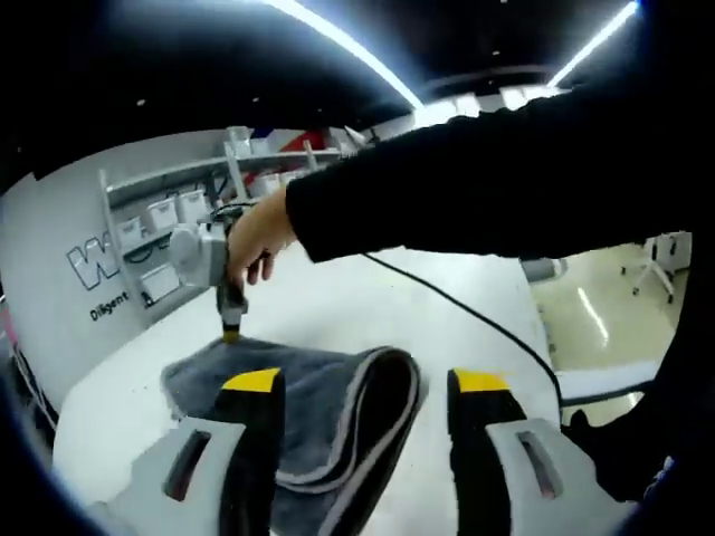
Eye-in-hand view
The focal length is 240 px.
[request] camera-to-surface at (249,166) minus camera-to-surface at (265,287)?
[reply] Approx. 210.6 cm
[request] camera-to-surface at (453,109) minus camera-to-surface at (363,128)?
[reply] Approx. -108.0 cm
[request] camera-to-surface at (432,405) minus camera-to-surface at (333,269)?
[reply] Approx. -47.0 cm
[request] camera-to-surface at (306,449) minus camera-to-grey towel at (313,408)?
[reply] Approx. -2.5 cm
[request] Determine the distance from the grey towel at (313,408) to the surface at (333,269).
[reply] Approx. 50.1 cm
